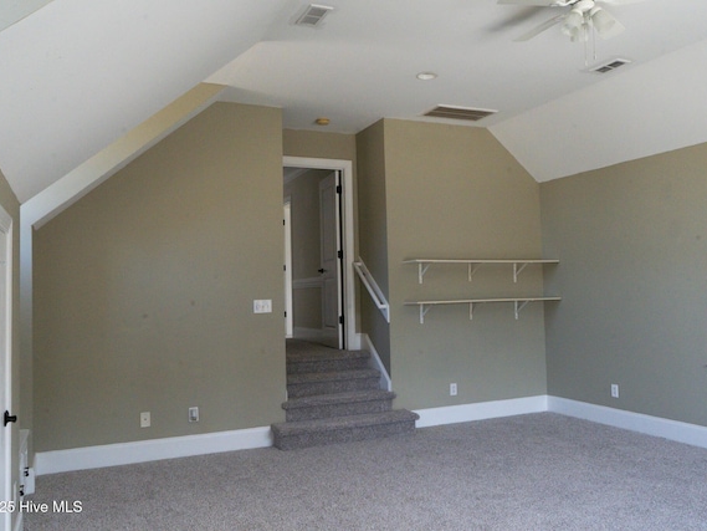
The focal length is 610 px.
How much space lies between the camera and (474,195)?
623 cm

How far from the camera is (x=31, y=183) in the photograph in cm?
310

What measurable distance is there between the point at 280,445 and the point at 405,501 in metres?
1.58

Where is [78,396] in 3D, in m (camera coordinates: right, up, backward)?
(-2.09, -0.99, -4.66)

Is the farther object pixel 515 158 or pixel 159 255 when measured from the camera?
pixel 515 158

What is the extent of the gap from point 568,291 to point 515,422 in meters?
1.43

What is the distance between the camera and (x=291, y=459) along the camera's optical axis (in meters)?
4.75

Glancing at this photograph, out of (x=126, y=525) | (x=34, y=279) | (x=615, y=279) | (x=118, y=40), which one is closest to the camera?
(x=118, y=40)

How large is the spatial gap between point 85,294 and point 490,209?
3912 millimetres

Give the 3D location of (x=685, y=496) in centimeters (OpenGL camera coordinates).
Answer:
(204, -142, -369)

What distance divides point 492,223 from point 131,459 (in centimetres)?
404

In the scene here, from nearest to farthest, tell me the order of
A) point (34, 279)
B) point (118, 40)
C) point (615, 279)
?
1. point (118, 40)
2. point (34, 279)
3. point (615, 279)

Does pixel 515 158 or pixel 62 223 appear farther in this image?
pixel 515 158

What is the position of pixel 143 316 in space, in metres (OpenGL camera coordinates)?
(-1.68, -0.41, -4.90)

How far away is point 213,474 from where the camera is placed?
14.5 feet

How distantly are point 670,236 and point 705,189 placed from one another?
489 millimetres

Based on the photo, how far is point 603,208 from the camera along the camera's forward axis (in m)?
5.75

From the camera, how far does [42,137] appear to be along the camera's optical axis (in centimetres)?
247

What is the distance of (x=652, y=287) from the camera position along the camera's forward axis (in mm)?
5272

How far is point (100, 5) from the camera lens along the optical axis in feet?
5.94

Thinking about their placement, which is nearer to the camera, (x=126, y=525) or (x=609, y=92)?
(x=126, y=525)

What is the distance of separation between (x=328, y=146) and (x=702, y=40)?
3.48 m

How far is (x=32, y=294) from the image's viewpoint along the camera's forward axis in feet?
14.9
